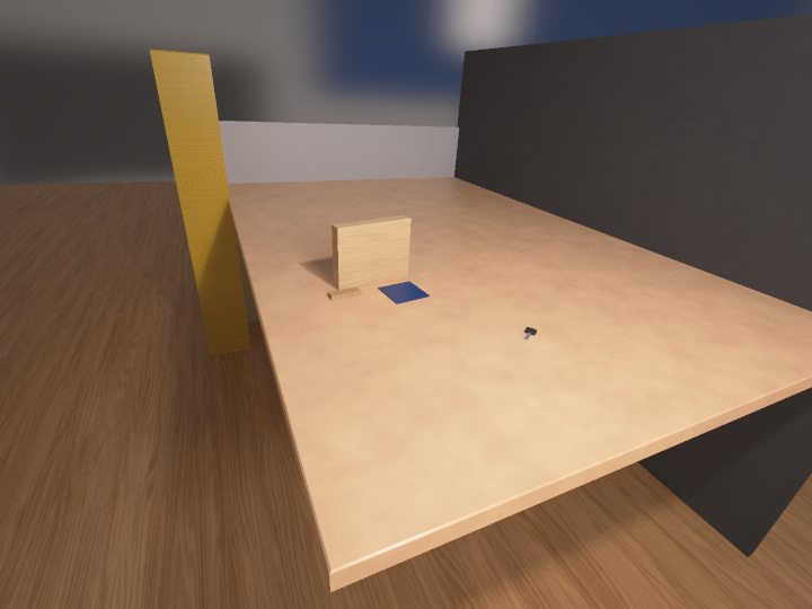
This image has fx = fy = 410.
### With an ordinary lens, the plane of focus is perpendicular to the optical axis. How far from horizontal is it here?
63 degrees

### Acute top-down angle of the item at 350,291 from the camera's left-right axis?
29 degrees

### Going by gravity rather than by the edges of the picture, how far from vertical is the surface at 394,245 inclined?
0 degrees

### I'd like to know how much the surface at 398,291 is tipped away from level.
0 degrees

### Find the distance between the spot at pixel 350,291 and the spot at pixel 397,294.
92mm

